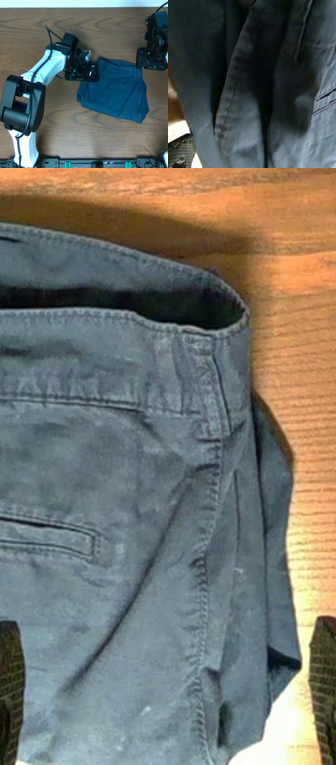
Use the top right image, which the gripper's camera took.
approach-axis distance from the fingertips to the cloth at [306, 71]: 3.6 cm
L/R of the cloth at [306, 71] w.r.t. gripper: right
